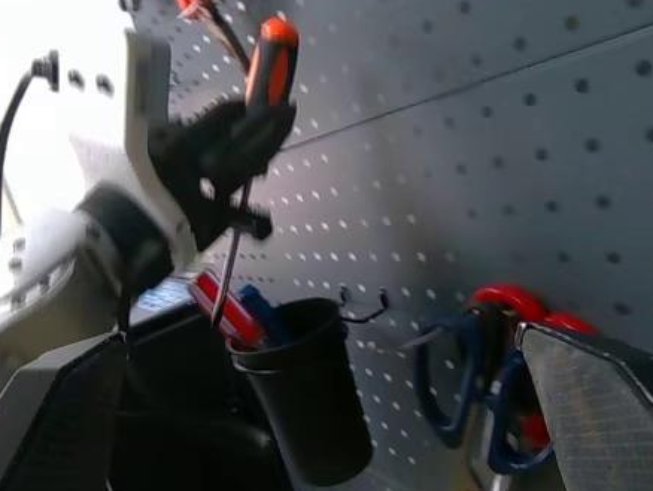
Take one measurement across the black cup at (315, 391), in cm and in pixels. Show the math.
Physical size ≈ 6.5 cm
Opposite edges: (268, 417), (351, 372)
Size in pixels = √((351 − 268)² + (417 − 372)²) = 94 px
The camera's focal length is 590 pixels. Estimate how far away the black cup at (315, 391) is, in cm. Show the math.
Distance from the camera = focal length × physical size / size in pixels = 590 × 6.5 / 94 = 40.8 cm
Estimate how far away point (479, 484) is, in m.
0.382
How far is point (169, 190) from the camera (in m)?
0.265
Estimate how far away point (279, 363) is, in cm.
36.9
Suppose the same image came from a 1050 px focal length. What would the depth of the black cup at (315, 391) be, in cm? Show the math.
Distance from the camera = focal length × physical size / size in pixels = 1050 × 6.5 / 94 = 72.6 cm
